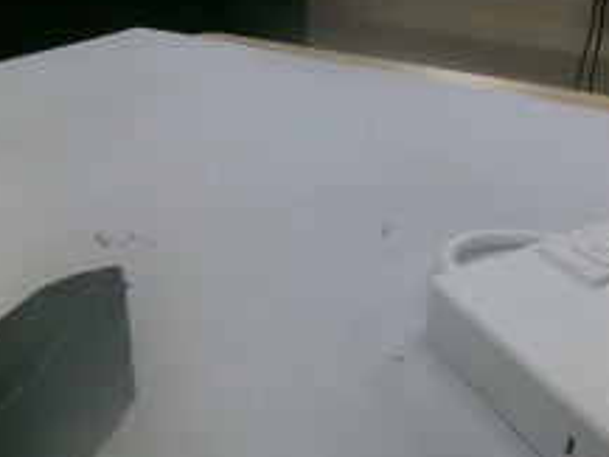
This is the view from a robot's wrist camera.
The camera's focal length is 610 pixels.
The estimated distance from the spot at pixel column 590, row 239 to the power strip seen at column 579, row 349 is 6 centimetres.
Relative to the camera, the power strip seen at column 579, row 349 sits at a depth of 17 centimetres.
The z-distance from the camera to the spot at pixel column 582, row 402 is 15 centimetres.
